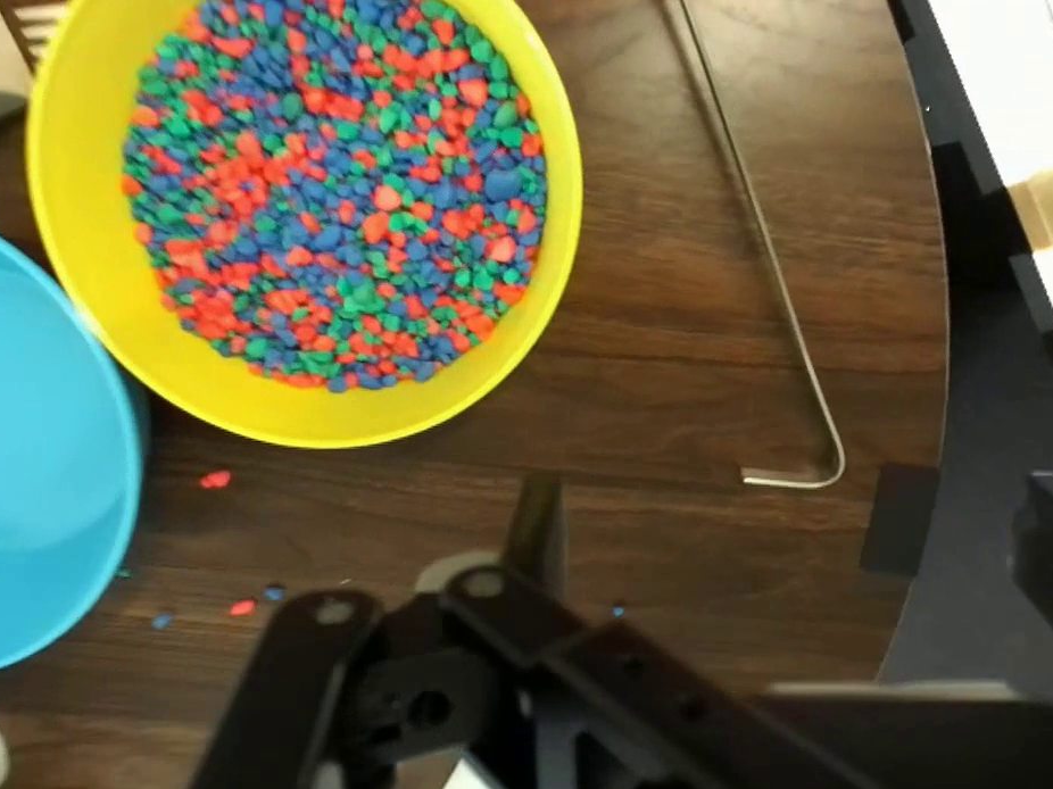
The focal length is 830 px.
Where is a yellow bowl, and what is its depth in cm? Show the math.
Location: (93, 226)
Edges: (38, 224), (580, 224)
Size in the image = 580 - 38 = 542 px
True size ≈ 17.1 cm
Depth = focal length · true size / size in the image = 830 · 17.1 / 542 = 26.2 cm
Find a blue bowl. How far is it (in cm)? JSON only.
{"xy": [11, 431], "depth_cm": 34.2}
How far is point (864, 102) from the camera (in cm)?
32.9
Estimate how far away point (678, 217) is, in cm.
33.6
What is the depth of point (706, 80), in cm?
32.5
